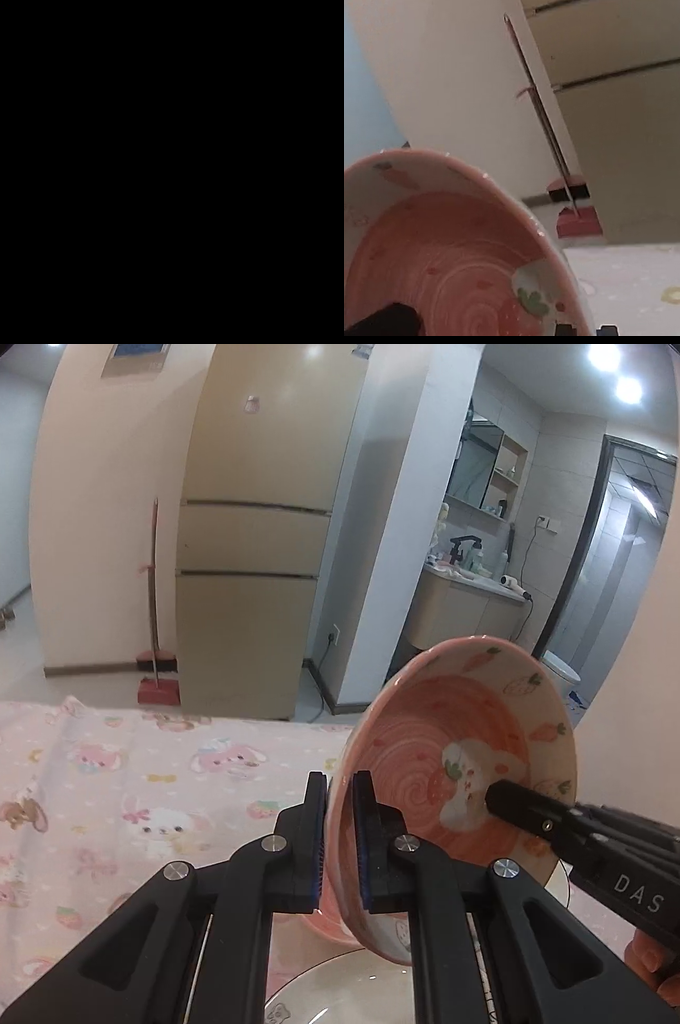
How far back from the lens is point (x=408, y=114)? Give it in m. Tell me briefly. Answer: 1.921 m or so.
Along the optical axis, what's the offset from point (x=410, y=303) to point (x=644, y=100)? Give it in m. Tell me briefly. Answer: By about 0.964 m.
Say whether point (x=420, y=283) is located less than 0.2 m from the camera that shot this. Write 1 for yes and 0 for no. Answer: 1
